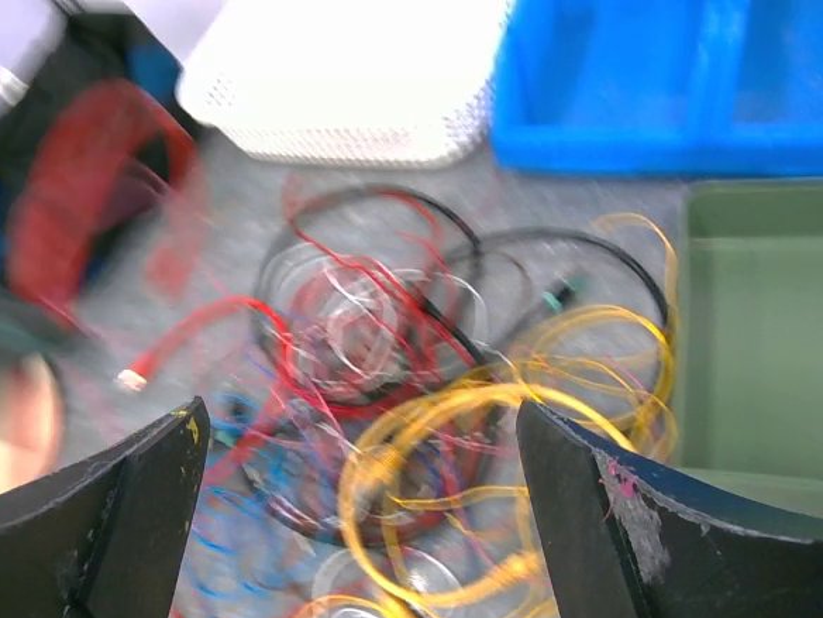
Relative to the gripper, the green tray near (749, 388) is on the right.
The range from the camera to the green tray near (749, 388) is 346 millimetres.
